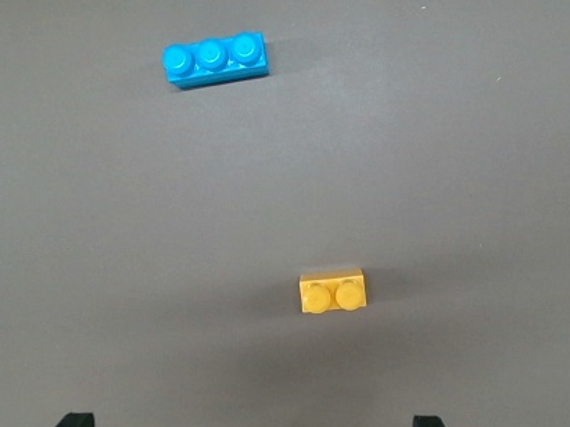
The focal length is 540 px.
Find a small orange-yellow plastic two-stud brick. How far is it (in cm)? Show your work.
Position in the image: (339, 289)
Edge pixels: (301, 294), (364, 288)
Size in the image = sqrt((364 - 301)^2 + (294 - 288)^2) = 63 px
Actual size: about 5.9 cm
Depth = focal length * actual size / size in the image = 540 * 5.9 / 63 = 50.6 cm
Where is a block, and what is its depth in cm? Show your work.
Position in the image: (235, 58)
Edge pixels: (166, 68), (265, 52)
Size in the image = sqrt((265 - 166)^2 + (68 - 52)^2) = 100 px
Actual size: about 9.2 cm
Depth = focal length * actual size / size in the image = 540 * 9.2 / 100 = 49.7 cm
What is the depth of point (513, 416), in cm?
56.2
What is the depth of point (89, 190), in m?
0.554
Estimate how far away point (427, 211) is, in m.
0.544
